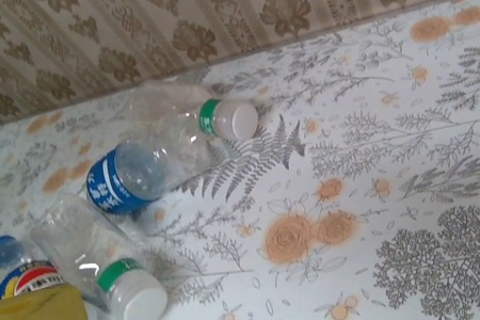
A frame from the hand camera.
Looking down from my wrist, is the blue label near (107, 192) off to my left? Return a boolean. true
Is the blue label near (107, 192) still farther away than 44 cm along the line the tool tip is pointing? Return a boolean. false
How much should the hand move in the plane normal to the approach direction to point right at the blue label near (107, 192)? 17.5 cm to the left / 14.3 cm down
